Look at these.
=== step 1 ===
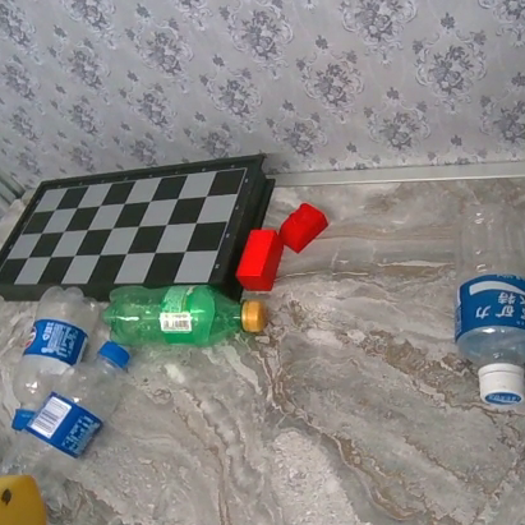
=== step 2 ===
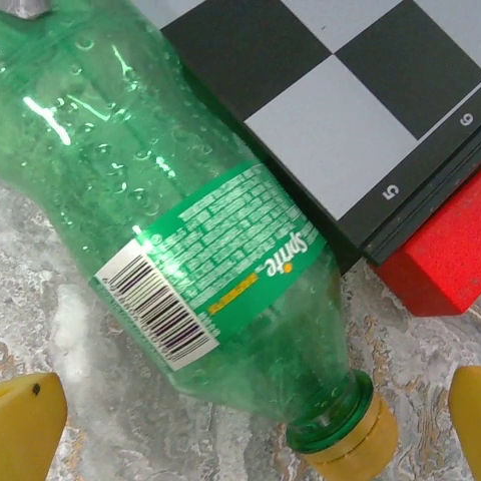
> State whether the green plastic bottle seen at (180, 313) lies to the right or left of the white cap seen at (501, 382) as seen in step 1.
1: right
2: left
2: left
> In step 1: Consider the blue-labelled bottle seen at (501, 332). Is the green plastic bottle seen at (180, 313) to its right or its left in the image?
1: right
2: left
2: left
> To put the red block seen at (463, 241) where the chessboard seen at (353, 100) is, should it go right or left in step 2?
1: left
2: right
1: left
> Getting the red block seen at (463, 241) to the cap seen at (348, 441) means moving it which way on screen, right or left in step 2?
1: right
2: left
2: left
